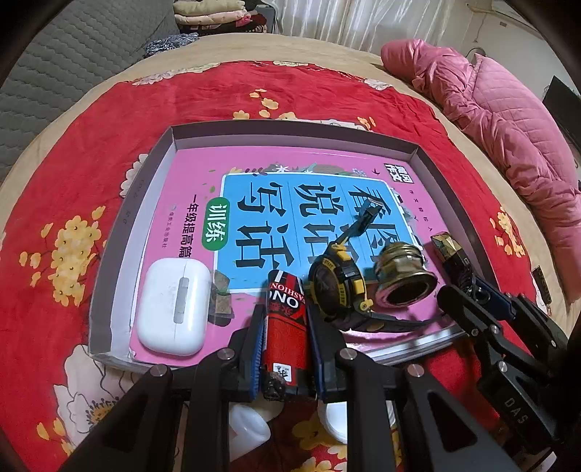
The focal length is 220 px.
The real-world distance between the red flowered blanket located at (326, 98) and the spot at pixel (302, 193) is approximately 25 centimeters.
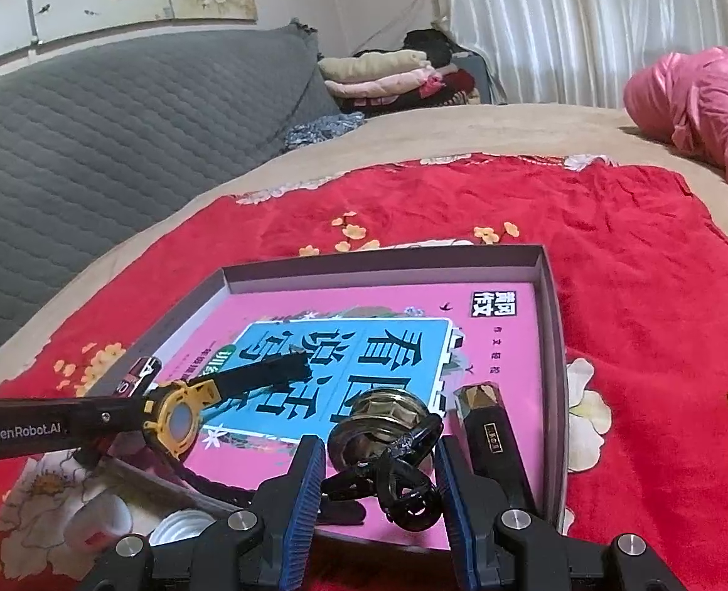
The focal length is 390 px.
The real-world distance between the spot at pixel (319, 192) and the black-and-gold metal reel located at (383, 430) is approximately 50 centimeters.
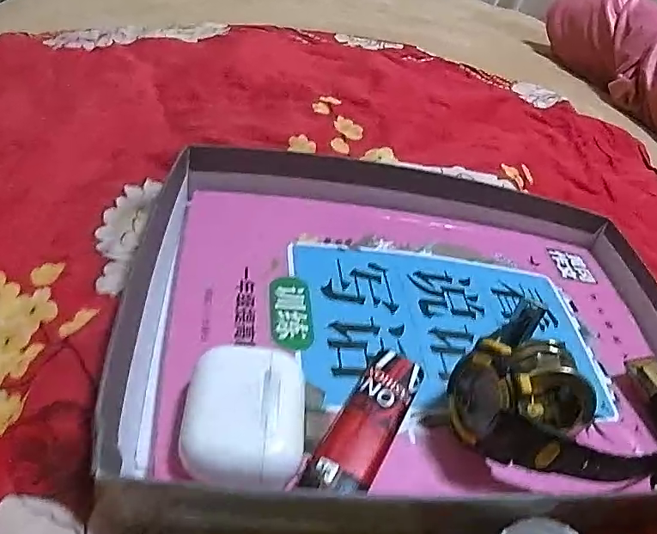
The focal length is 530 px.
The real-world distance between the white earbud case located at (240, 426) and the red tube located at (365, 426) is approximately 5 centimeters.
